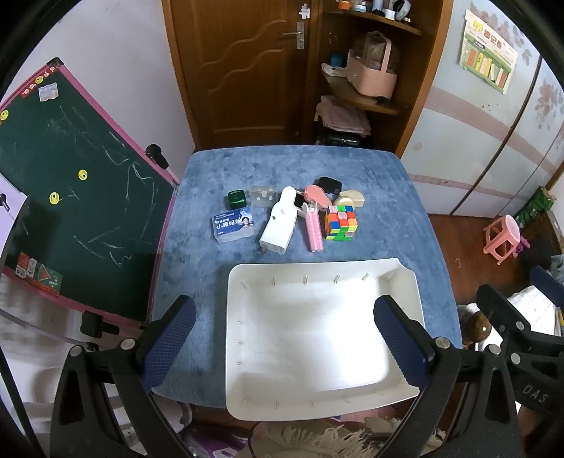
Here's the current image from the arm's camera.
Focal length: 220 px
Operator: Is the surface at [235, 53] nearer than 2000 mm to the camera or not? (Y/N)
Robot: Y
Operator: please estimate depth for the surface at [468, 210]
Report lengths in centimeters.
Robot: around 125.3 cm
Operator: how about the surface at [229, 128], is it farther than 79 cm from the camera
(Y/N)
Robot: Y
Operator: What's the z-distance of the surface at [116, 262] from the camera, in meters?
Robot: around 0.424 m
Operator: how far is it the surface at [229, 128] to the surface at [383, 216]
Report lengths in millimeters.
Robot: around 1350 mm
